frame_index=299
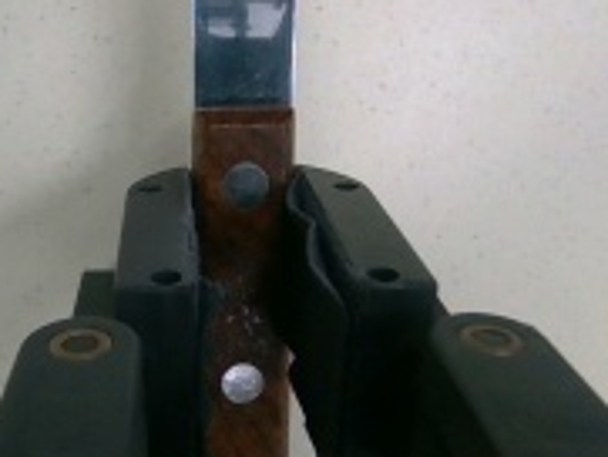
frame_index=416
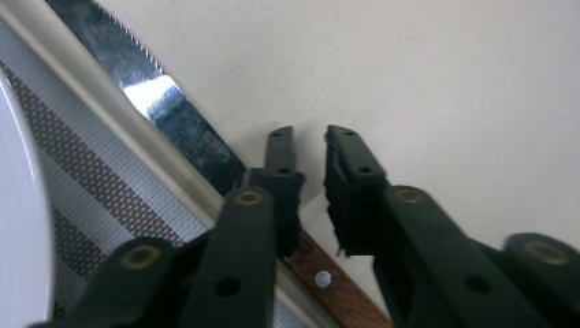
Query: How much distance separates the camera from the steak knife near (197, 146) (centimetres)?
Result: 10.9 cm
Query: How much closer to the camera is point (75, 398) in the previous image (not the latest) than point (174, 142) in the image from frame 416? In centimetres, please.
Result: 4.5 cm
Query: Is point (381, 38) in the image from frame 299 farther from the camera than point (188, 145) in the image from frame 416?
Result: yes
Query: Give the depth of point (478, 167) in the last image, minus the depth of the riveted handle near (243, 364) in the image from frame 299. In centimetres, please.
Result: 3.1 cm
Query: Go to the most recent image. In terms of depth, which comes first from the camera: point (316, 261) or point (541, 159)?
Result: point (316, 261)
